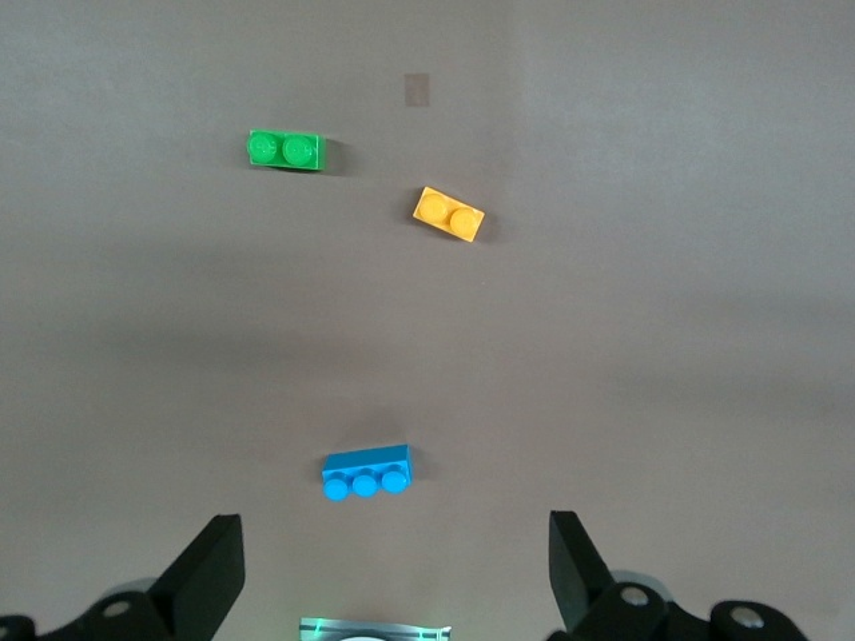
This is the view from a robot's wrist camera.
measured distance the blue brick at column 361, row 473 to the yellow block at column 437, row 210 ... 11.3 inches
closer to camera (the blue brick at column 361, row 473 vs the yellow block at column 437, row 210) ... The yellow block
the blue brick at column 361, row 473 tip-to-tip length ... 3.7 inches
